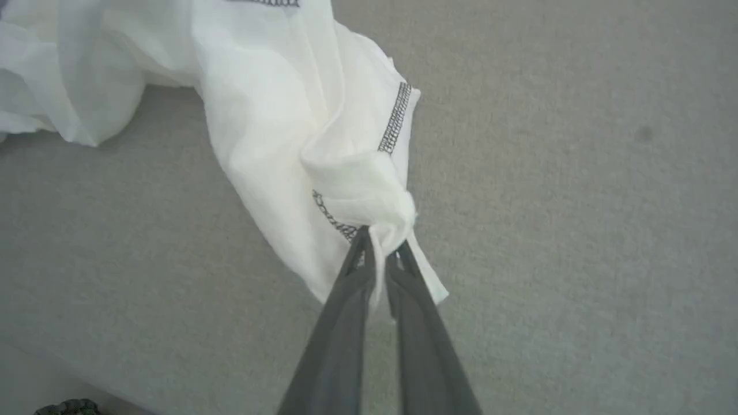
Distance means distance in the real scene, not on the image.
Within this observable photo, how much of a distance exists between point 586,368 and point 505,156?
0.127 meters

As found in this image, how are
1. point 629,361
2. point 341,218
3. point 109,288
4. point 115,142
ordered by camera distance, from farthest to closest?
point 115,142
point 109,288
point 629,361
point 341,218

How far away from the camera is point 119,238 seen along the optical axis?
17.8 cm

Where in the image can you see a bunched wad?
[369, 202]

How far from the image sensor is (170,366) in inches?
6.25

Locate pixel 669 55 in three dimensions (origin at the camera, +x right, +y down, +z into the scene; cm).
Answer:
(24.2, -12.2, 21.8)

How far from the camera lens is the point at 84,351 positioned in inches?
6.48

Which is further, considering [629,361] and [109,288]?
[109,288]

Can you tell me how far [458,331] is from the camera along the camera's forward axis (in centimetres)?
15.6

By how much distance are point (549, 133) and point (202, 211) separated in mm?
232

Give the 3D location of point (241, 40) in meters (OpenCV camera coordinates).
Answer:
(-0.057, -0.074, 0.125)

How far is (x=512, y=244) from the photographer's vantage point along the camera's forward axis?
0.168 meters

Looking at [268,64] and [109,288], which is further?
[109,288]

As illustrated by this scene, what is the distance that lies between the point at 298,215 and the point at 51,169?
0.714 feet

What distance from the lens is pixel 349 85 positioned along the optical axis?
124mm

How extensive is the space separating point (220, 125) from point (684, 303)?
0.261m

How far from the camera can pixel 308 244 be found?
0.113 m

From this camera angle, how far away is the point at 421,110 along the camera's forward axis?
19.7 centimetres
